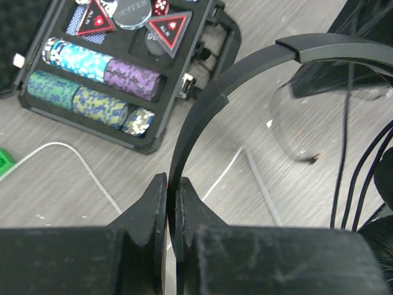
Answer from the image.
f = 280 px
- How distant is the spot at pixel 321,149 from the spot at pixel 290,194 in centimetres? Return JSON.
- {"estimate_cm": 8.1}
- At what distance from the camera does the spot at pixel 227,169 appear in centimetres? Return JSON.
- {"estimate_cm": 42.3}
- How far would I have to move to get from the spot at pixel 341,81 to the spot at pixel 141,211 in a straight line in centimetres? Return JSON.
- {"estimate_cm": 19.3}
- At what distance from the camera does the spot at pixel 141,211 appear in centimetres? Return JSON.
- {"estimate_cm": 9.1}
- farther from camera: the spot at pixel 321,149 or the spot at pixel 341,81? Return JSON.
- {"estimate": "spot at pixel 321,149"}
